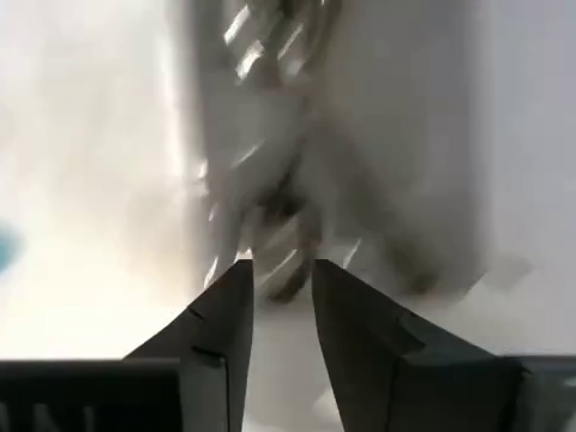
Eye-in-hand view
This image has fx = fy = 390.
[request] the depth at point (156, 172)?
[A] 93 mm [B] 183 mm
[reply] [B]
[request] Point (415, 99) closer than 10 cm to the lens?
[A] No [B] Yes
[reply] [A]
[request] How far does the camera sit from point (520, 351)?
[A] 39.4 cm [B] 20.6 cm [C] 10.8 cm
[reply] [B]
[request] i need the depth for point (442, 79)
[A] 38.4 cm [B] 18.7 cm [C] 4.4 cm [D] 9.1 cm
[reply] [B]
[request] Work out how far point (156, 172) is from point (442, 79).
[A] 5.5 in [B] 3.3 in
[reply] [A]
